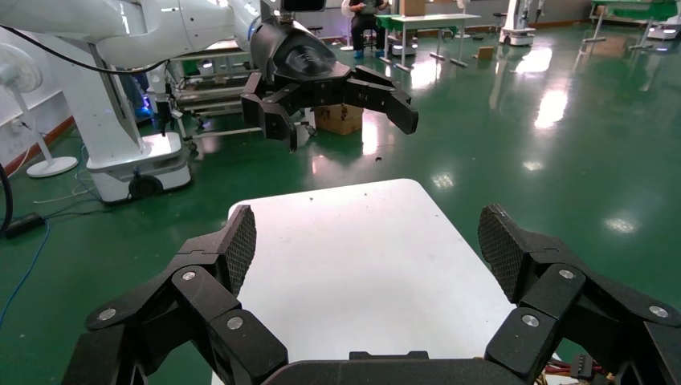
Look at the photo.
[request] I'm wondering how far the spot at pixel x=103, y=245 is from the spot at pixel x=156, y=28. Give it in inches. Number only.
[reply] 74.6
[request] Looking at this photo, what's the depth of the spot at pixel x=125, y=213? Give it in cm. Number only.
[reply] 224.7
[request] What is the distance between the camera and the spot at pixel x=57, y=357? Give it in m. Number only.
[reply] 1.406
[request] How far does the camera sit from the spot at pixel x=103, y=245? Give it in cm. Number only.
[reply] 198.8
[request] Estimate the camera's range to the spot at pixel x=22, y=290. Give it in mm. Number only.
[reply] 1711
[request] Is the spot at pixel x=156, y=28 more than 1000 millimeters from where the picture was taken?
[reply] no
